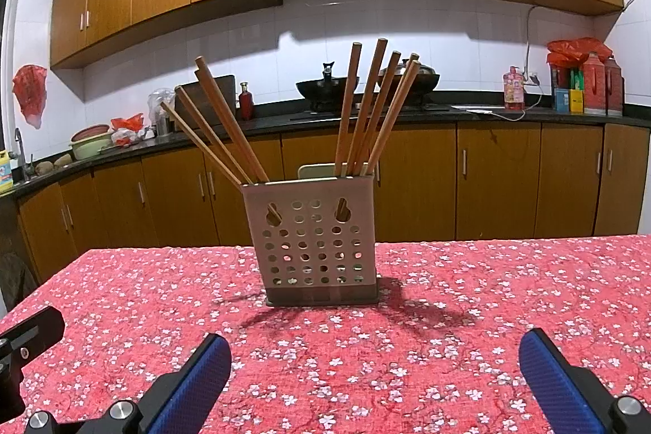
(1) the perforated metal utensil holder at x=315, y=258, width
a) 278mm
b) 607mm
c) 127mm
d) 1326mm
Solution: c
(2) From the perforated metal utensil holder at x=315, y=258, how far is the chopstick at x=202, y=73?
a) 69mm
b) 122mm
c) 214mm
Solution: c
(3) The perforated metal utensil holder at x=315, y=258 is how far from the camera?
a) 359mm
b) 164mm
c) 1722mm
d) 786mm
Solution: a
